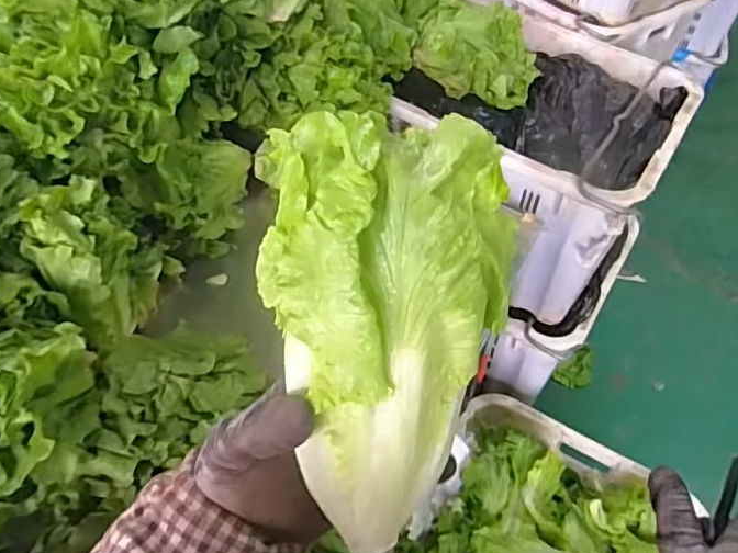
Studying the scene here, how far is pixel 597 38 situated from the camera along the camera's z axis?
3.860 ft

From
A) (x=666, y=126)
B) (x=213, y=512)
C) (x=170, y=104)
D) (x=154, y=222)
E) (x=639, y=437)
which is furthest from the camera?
(x=639, y=437)

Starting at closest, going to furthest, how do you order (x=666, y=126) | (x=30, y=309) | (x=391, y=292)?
(x=391, y=292), (x=30, y=309), (x=666, y=126)

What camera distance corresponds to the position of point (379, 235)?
28.3 centimetres

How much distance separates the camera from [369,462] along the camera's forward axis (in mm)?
291

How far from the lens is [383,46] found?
959 mm

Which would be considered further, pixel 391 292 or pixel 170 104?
pixel 170 104

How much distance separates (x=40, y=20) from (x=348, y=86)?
37.0 centimetres

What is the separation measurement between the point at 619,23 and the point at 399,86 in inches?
21.79

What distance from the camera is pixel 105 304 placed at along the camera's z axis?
26.35 inches

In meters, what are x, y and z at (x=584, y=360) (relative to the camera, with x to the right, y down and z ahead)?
(0.608, 0.229, 1.698)

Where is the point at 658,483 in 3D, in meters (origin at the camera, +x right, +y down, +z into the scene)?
(0.197, 0.138, 0.415)

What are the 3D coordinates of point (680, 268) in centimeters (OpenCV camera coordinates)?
(110.3, -3.2, 208.1)

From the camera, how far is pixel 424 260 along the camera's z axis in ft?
0.92

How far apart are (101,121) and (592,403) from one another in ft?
4.92

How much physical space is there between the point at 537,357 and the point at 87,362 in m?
0.82

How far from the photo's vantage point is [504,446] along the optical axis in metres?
0.97

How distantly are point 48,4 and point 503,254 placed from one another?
0.62 meters

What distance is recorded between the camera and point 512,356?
1197mm

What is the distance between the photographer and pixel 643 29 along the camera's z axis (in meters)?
1.26

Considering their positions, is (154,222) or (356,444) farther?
(154,222)

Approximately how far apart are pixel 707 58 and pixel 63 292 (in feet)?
6.88

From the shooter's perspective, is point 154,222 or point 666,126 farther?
point 666,126
